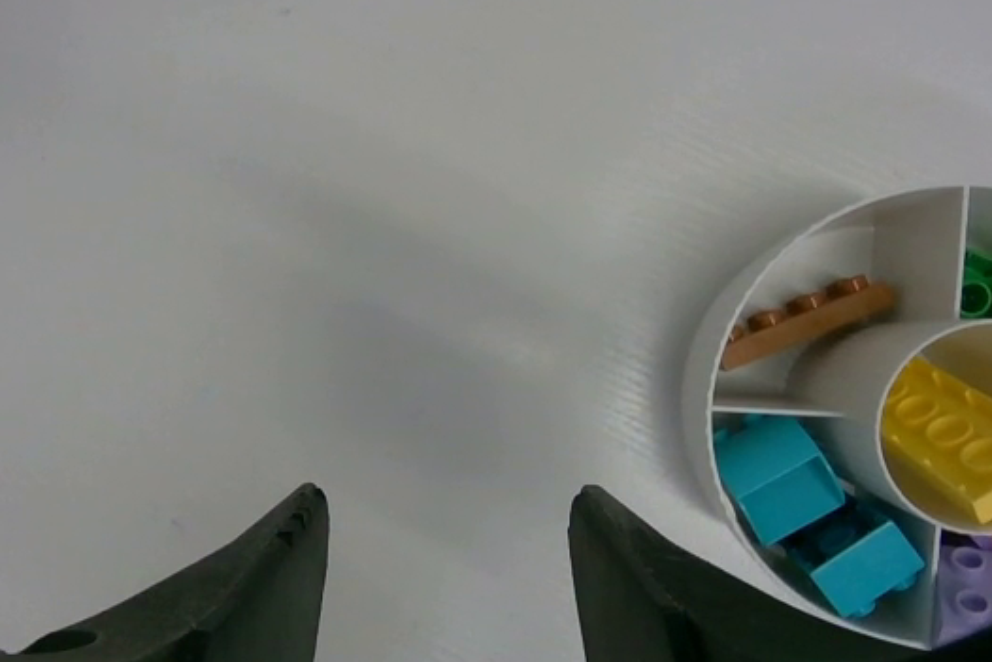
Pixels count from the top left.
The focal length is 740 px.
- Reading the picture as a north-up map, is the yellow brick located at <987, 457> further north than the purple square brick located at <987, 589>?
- yes
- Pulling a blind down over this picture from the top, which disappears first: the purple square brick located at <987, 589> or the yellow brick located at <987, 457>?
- the yellow brick
